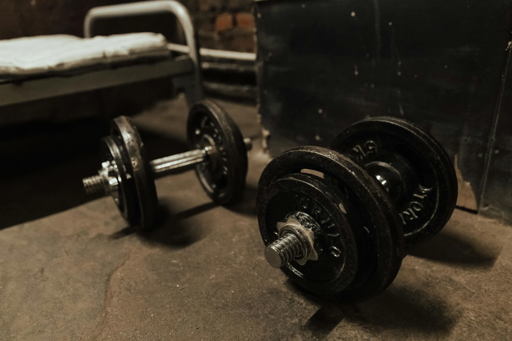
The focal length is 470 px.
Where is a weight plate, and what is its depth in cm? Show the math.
Position in the image: (351, 214)
Endpoints: (282, 153), (385, 287)
Apparent size = √((385 − 282)² + (287 − 153)²) = 169 px
Actual size ≈ 21.3 cm
Distance from the camera = focal length × actual size ÷ apparent size = 470 × 21.3 ÷ 169 = 59.2 cm
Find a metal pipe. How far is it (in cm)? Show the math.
Position in the image: (214, 52)
Endpoints: (167, 46), (255, 57)
Apparent size = √((255 − 167)² + (57 − 46)²) = 89 px
Actual size ≈ 32.7 cm
Distance from the camera = focal length × actual size ÷ apparent size = 470 × 32.7 ÷ 89 = 172.7 cm
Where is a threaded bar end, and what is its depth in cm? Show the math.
Position in the image: (283, 250)
Endpoints: (267, 259), (300, 240)
Apparent size = √((300 − 267)² + (259 − 240)²) = 38 px
Actual size ≈ 5.1 cm
Distance from the camera = focal length × actual size ÷ apparent size = 470 × 5.1 ÷ 38 = 63.1 cm
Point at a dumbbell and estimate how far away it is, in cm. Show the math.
Position in the image: (355, 207)
Endpoints: (267, 261), (445, 152)
Apparent size = √((445 − 267)² + (261 − 152)²) = 209 px
Actual size ≈ 27.8 cm
Distance from the camera = focal length × actual size ÷ apparent size = 470 × 27.8 ÷ 209 = 62.5 cm
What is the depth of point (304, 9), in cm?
99.0
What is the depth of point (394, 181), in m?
0.719
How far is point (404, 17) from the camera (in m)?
0.846
